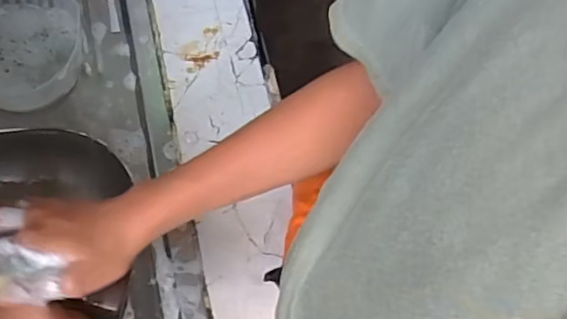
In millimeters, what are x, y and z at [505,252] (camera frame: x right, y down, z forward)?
(69, 29, 201)

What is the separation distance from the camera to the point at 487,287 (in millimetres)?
207

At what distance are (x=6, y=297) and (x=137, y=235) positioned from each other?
104 mm

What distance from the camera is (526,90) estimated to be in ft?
0.669

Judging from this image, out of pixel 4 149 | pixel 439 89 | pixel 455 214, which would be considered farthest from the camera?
pixel 4 149

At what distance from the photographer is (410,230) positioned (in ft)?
0.803

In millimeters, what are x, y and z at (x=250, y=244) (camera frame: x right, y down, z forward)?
(-41, 92, 619)

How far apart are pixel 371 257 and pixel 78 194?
53.2 cm

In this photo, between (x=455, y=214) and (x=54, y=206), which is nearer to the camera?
(x=455, y=214)

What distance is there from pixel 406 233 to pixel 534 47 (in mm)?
87

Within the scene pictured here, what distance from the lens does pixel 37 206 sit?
1.381ft

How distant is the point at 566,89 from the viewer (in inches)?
7.61

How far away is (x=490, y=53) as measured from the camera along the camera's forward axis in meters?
0.219

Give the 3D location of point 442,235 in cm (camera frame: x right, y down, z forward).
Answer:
(5.6, 2.7, 22.6)

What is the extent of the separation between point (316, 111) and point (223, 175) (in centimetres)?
8.5

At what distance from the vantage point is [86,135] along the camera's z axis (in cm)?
61.5

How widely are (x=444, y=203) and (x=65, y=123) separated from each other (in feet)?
1.624

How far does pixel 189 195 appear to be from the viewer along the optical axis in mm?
423

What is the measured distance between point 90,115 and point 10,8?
0.547 ft

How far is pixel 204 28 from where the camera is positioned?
26.32 inches

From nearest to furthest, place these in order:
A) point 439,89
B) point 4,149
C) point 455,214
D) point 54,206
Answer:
1. point 455,214
2. point 439,89
3. point 54,206
4. point 4,149

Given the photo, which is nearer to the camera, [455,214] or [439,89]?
[455,214]
